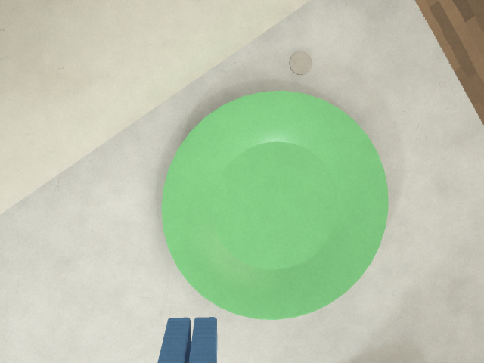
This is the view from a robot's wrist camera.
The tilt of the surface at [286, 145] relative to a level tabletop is 2°.
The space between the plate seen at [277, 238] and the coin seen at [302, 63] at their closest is 1.0 inches.
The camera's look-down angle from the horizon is 79°.
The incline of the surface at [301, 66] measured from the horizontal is 0°.
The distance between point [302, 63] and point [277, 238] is 7.7 inches.
